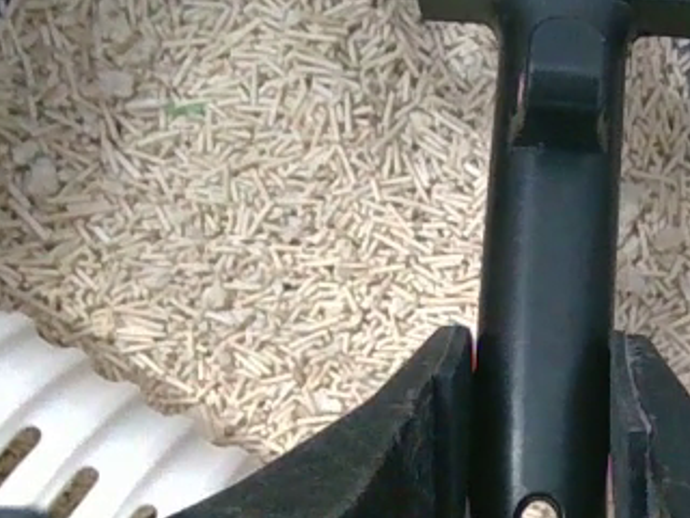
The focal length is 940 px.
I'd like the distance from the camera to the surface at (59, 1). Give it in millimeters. 227 millimeters from the camera.
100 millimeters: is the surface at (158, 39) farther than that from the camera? Yes.
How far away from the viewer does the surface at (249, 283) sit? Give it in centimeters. I'd estimate 22.3 centimeters.
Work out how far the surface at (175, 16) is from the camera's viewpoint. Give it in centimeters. Maybe 22.0 centimeters.
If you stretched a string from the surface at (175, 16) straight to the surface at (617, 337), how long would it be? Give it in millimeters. About 129 millimeters apart.
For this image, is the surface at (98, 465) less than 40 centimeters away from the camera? Yes.
